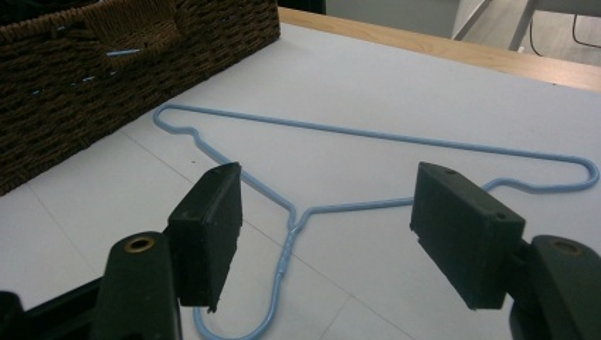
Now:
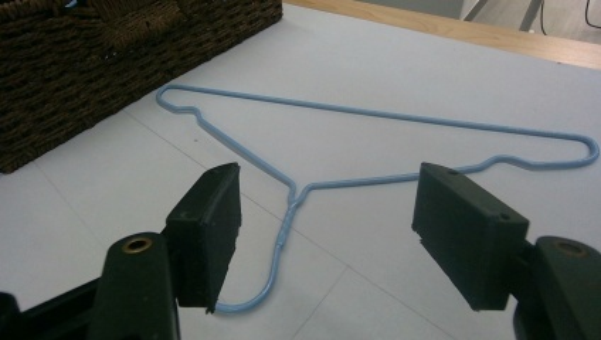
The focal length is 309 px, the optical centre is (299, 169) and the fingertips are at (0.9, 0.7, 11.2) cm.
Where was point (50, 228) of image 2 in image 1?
[41, 255]
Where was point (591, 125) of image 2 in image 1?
[590, 147]
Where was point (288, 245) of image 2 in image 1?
[289, 273]
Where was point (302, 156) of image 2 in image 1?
[302, 179]
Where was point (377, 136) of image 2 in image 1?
[376, 158]
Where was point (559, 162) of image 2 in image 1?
[559, 185]
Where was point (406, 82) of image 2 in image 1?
[404, 103]
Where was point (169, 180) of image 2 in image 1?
[166, 204]
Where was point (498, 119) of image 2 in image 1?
[497, 141]
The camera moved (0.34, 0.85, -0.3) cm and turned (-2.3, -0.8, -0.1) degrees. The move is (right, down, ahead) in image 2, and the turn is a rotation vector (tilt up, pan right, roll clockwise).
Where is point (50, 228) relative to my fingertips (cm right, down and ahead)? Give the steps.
Same point in image 1: (41, 255)
Lens distortion: small
Corrected for the turn = (41, 255) rotated by (2.3, 0.8, 0.1) degrees = (51, 240)
Parallax in y = 240 - 228 = 12 px
Pixels from centre = 240 - 169 = 71 px
Depth = (focal length * move down - pixels from centre * move ahead) / parallax = (309 * 0.85 - 71 * (-0.3)) / 12 = (262.65 - (-21.3)) / 12 = 283.95 / 12 = 23.7 cm
Right of the camera ≈ -19.3 cm
Down from the camera ≈ 4.6 cm
Offset = (right, down, depth) - fingertips = (-19.3, 4.6, 23.7) - (0.9, 0.7, 11.2) = (-20.2, 3.9, 12.5) cm
Between the fingers? no
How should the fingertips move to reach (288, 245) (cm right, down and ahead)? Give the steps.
Same point in image 1: (289, 273)
Lens distortion: small
Corrected for the turn = (289, 273) rotated by (2.3, 0.8, 0.1) degrees = (293, 259)
Parallax in y = 259 - 245 = 14 px
Pixels from centre = 259 - 169 = 90 px
Depth = (focal length * move down - pixels from centre * move ahead) / parallax = (309 * 0.85 - 90 * (-0.3)) / 14 = (262.65 - (-27)) / 14 = 289.65 / 14 = 20.7 cm
Right of the camera = (x - centre x) * depth / focal length = (288 - 299) * 20.7 / 309 = -0.7 cm
Down from the camera = (y - centre y) * depth / focal length = (245 - 169) * 20.7 / 309 = 5.1 cm
Offset = (right, down, depth) - fingertips = (-0.7, 5.1, 20.7) - (0.9, 0.7, 11.2) = (-1.6, 4.4, 9.5) cm
Between the fingers? no
